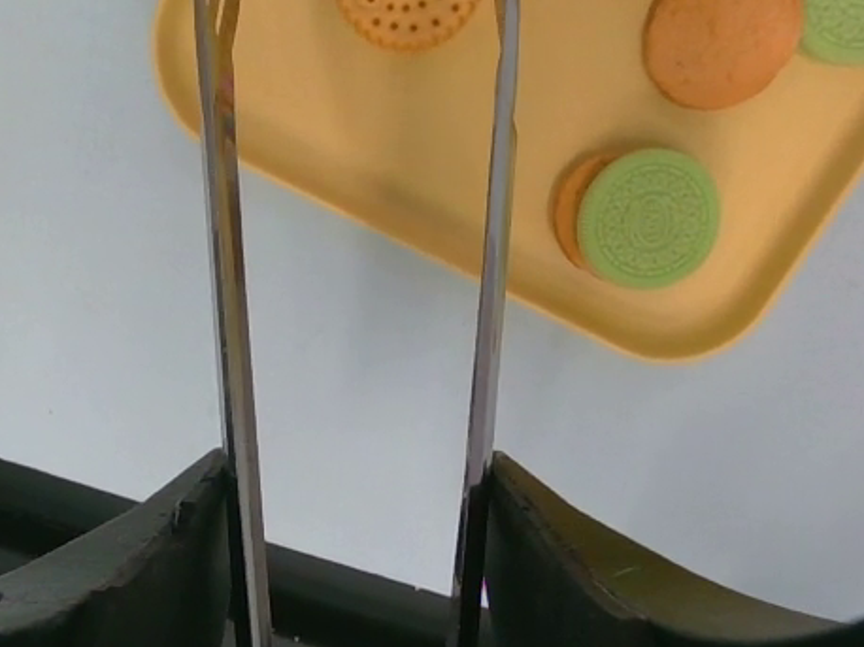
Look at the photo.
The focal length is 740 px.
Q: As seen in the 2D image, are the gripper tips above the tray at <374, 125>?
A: no
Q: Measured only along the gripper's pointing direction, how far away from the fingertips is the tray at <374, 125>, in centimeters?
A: 13.9
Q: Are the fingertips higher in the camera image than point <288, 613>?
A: yes
